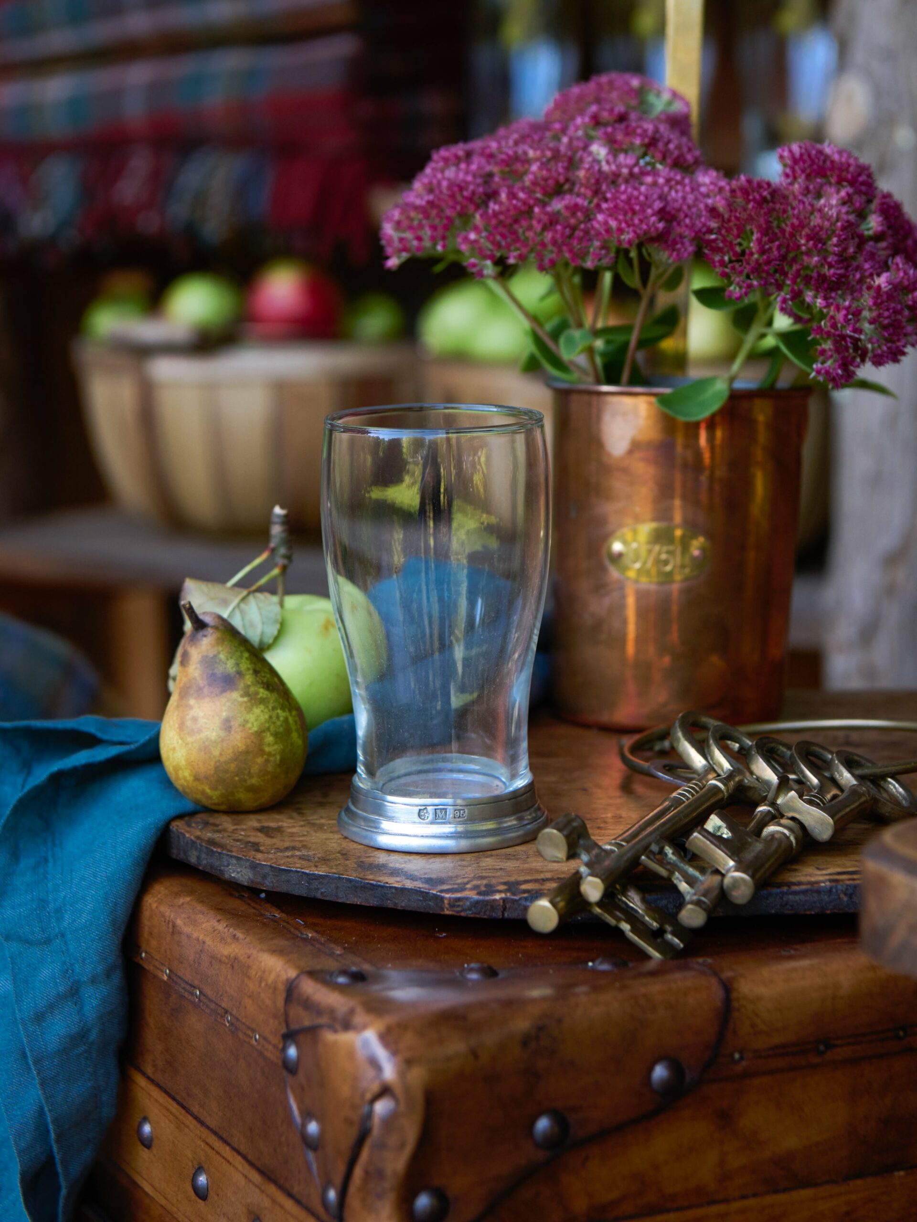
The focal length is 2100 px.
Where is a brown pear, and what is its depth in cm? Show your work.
Location: (230, 722)
Opposite edges: (188, 603), (250, 808)
Span in pixels = sqrt((250 - 188)**2 + (808 - 603)**2) = 214 px
Physical span ~ 7.7 cm
Depth = focal length * physical span / span in pixels = 2100 * 7.7 / 214 = 75.6 cm
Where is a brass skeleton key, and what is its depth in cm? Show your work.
Location: (658, 830)
Opposite edges: (580, 889), (736, 770)
Span in pixels = sqrt((736 - 580)**2 + (889 - 770)**2) = 196 px
Physical span ~ 6.4 cm
Depth = focal length * physical span / span in pixels = 2100 * 6.4 / 196 = 68.6 cm
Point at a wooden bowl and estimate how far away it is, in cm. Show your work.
Location: (229, 424)
Opposite edges: (92, 446), (415, 395)
Span in pixels = sqrt((415 - 92)**2 + (446 - 395)**2) = 327 px
Physical span ~ 25.2 cm
Depth = focal length * physical span / span in pixels = 2100 * 25.2 / 327 = 161.8 cm
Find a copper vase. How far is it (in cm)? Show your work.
Location: (673, 555)
Opposite edges: (655, 391), (658, 723)
Span in pixels = sqrt((658 - 655)**2 + (723 - 391)**2) = 332 px
Physical span ~ 13.6 cm
Depth = focal length * physical span / span in pixels = 2100 * 13.6 / 332 = 86.0 cm
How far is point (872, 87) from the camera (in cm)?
140.9
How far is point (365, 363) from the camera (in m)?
1.628
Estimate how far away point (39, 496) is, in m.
2.281
